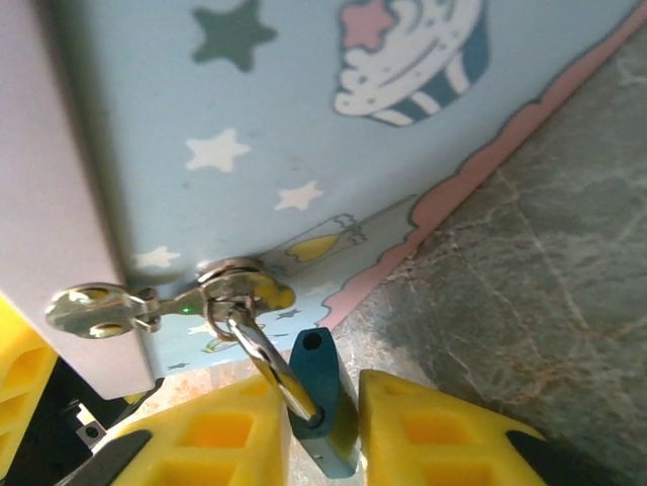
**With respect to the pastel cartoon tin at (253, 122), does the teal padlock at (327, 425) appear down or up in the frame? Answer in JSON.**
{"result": "down"}

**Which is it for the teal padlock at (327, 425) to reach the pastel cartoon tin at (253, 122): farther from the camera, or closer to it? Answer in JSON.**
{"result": "closer"}

